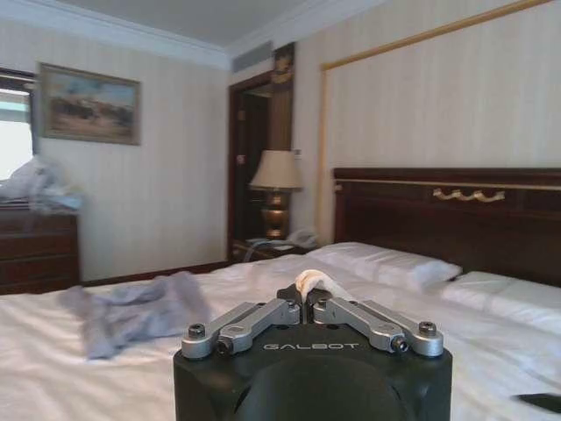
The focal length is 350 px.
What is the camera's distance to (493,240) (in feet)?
5.743

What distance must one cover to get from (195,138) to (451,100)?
2.559 meters

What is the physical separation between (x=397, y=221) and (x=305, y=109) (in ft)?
4.107

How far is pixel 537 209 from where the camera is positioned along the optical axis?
1.592m

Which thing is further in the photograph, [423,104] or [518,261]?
[423,104]

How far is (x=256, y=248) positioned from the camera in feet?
8.317

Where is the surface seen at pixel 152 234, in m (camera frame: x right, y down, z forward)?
(-1.324, 0.196, 3.502)

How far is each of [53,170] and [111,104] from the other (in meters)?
0.886

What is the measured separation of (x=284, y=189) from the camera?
2710 mm

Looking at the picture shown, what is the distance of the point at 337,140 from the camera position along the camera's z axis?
101.94 inches

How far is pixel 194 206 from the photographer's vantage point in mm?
3742

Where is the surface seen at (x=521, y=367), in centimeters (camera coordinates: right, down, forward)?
(61.5, 39.1, 88.3)

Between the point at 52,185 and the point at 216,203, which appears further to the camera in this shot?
the point at 216,203

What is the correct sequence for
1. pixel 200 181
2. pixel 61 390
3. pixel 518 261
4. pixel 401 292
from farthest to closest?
1. pixel 200 181
2. pixel 518 261
3. pixel 401 292
4. pixel 61 390

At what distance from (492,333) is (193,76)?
347.7 centimetres

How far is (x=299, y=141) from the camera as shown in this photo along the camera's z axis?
2.915m

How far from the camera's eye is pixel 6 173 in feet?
8.900

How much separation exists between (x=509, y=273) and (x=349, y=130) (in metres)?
1.363

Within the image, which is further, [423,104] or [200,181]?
[200,181]

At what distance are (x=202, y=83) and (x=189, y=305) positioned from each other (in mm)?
2993

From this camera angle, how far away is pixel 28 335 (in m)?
1.050

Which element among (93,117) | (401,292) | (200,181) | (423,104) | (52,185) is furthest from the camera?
(200,181)

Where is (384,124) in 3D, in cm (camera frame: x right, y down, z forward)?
(66.9, -59.9, 226.2)
